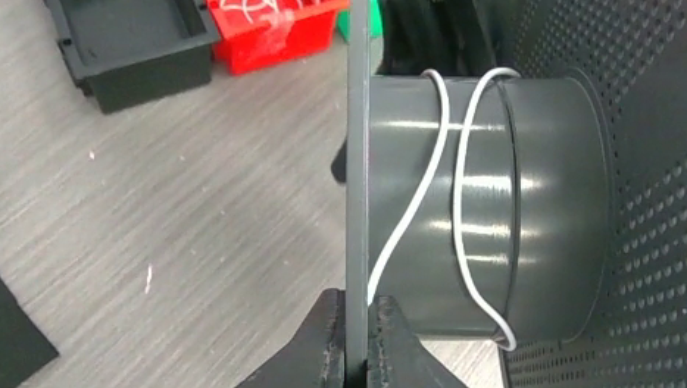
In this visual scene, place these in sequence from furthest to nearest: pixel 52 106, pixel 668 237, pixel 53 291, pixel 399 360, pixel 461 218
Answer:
pixel 52 106, pixel 53 291, pixel 461 218, pixel 668 237, pixel 399 360

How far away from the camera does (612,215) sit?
0.467 feet

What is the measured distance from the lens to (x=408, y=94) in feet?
0.501

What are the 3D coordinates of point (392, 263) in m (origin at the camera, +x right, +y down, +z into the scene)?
(0.011, 0.016, 0.146)

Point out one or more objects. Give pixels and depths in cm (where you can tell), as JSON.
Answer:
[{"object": "red bin", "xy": [278, 36], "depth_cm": 56.7}, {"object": "cable", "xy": [461, 184]}]

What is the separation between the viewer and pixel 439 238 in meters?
0.146

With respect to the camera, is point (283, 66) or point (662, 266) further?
point (283, 66)

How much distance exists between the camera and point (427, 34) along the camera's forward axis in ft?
0.934

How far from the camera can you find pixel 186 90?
23.67 inches

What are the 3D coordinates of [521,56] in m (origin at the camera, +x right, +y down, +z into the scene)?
(0.059, -0.045, 0.208)

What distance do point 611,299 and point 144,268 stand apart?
452 mm

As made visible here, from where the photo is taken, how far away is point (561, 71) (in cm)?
17.4

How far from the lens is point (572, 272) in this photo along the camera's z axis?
14.8cm

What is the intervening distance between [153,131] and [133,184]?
0.179 ft

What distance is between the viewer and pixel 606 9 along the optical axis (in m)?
0.150

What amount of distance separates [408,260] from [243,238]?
42.0 centimetres

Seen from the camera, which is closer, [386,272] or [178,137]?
[386,272]

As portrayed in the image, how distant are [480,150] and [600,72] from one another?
0.115ft
